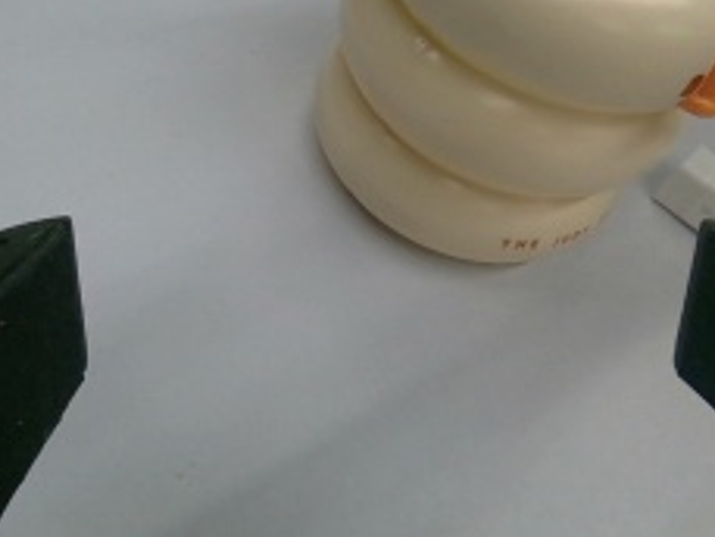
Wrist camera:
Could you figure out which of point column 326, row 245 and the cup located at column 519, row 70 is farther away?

point column 326, row 245

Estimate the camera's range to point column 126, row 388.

roughly 16.4 cm

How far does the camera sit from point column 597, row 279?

roughly 22.5 cm

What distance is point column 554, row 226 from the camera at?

roughly 19.5 cm

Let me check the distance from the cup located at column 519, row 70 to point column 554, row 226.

roughly 6.0 cm

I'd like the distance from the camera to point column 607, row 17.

roughly 13.8 cm

